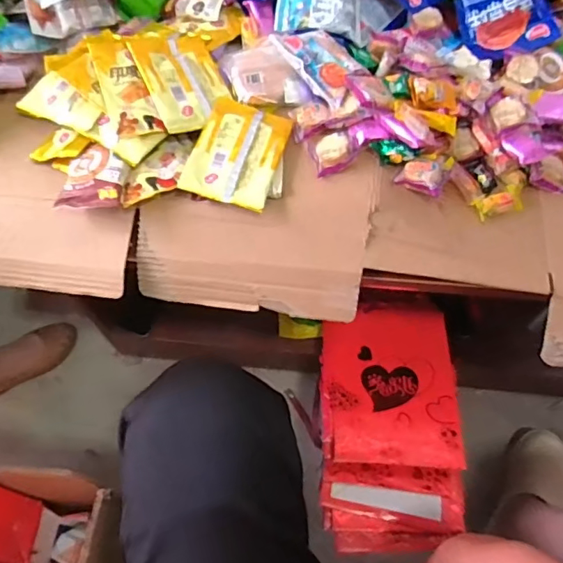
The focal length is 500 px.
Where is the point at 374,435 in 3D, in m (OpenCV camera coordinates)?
(0.137, 0.228, 0.740)

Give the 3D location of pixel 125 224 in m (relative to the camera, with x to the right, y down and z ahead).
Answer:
(-0.191, -0.069, 0.613)

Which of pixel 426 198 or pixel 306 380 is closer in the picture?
pixel 426 198

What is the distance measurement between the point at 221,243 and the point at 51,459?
70.8cm

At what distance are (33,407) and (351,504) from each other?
664 mm

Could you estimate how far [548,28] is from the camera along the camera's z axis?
0.677m

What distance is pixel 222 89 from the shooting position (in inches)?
25.99

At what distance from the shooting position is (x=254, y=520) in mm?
457

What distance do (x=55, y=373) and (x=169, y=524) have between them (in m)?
0.656

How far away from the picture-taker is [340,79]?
61.0 cm

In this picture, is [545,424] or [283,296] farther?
[545,424]

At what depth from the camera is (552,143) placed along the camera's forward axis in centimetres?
66.5

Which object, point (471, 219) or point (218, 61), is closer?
point (471, 219)

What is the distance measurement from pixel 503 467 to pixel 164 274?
0.690m

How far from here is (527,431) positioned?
0.888 meters

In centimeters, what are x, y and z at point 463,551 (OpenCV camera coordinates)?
(19.2, 28.5, 53.0)

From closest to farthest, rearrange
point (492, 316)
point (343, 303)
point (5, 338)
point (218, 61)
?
point (343, 303) < point (218, 61) < point (492, 316) < point (5, 338)

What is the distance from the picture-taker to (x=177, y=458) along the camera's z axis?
471 mm

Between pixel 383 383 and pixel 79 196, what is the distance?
1.689 ft

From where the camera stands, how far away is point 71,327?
106.5 cm

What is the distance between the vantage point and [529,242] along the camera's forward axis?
2.016ft

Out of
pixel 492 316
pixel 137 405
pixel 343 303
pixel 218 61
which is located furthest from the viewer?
pixel 492 316

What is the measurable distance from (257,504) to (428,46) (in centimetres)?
61.4
